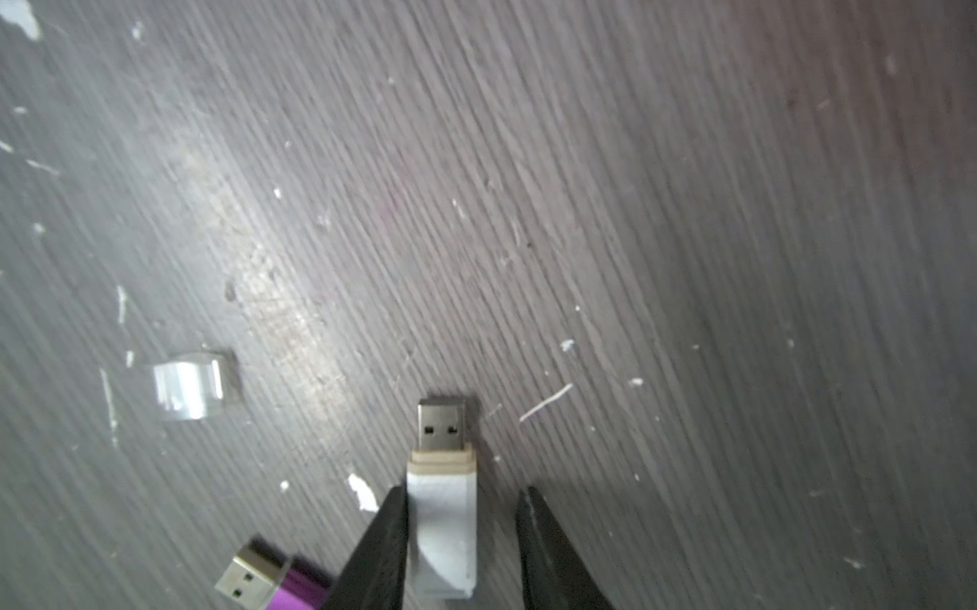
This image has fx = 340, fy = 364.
<question>If you kept only the pixel columns with index above width / 2, would the purple drive at (295, 585) still be visible?</question>
<answer>no</answer>
<question>Mirror the photo across its vertical centre line. From the purple drive at (295, 585), which way is the white drive at (442, 523) now, right or left?</question>
<answer>left</answer>
